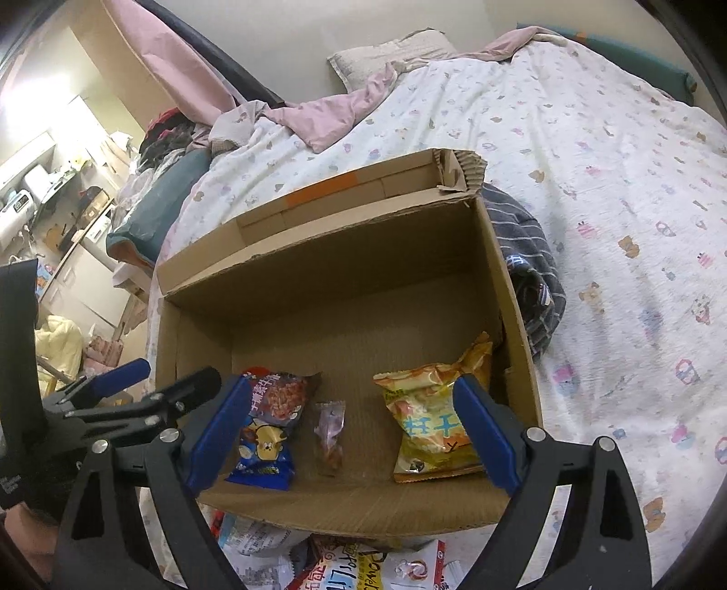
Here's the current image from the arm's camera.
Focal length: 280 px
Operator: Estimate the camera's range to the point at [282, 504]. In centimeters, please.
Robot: 15.7 cm.
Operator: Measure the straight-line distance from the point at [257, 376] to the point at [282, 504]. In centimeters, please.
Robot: 13.1 cm.
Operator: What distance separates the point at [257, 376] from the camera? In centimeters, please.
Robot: 25.8 cm.
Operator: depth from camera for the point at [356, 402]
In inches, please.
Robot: 9.1 in.
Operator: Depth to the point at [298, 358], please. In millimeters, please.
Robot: 268 mm.
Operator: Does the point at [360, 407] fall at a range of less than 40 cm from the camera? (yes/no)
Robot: Yes.
